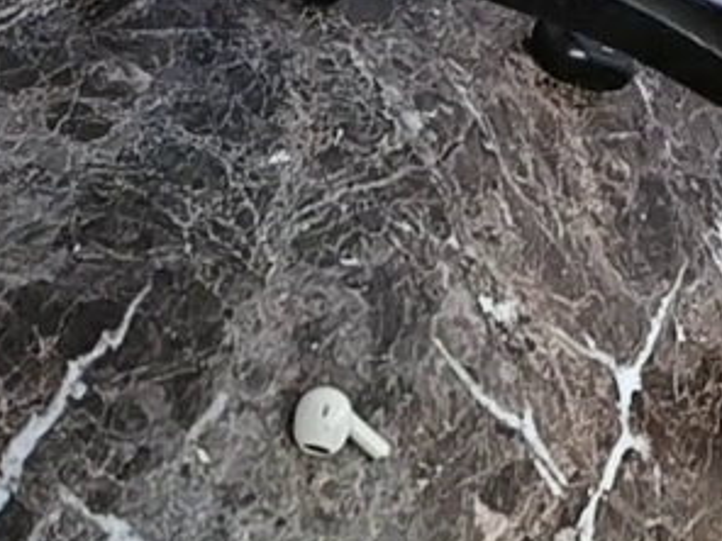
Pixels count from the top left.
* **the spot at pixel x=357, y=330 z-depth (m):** 0.25
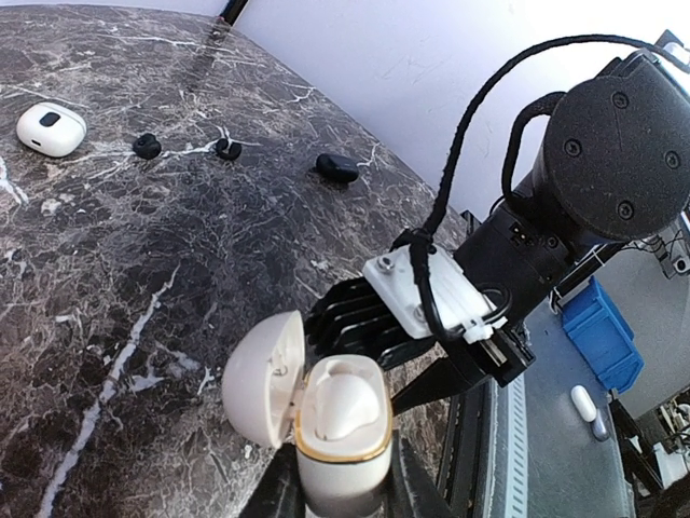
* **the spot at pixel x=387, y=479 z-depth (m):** 0.07
